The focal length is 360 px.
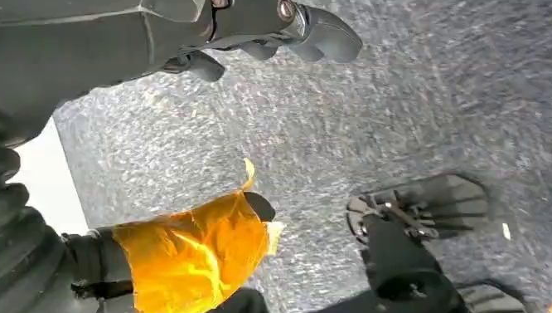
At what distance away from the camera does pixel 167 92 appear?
0.95m

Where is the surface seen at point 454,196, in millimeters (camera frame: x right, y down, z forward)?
(288, 64, 578)

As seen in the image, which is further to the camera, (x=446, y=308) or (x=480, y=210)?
(x=480, y=210)

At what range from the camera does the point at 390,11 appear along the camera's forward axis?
59.2 cm

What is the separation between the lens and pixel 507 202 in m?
0.55

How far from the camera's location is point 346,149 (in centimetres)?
68.7

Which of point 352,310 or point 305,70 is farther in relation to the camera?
point 305,70

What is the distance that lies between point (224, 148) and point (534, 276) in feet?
2.12

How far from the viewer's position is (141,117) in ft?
3.43

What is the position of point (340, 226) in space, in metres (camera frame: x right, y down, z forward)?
(0.129, 0.140, 0.726)

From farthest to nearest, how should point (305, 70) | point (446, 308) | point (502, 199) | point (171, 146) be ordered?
point (171, 146)
point (305, 70)
point (502, 199)
point (446, 308)

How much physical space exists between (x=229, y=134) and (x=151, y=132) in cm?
30.7

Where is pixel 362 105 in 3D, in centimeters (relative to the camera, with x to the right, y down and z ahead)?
(15.8, -9.3, 65.1)

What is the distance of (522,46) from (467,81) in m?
0.08

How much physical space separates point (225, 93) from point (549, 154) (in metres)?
0.62

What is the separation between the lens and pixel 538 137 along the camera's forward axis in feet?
1.68

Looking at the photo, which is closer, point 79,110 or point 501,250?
point 501,250

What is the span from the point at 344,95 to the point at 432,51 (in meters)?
0.17

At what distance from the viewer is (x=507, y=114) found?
52.7 centimetres

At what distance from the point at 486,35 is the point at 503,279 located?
383 mm

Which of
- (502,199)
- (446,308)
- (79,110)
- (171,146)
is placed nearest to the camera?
(446,308)

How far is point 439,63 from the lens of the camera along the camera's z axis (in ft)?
1.86

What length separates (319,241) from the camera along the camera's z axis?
0.76 m
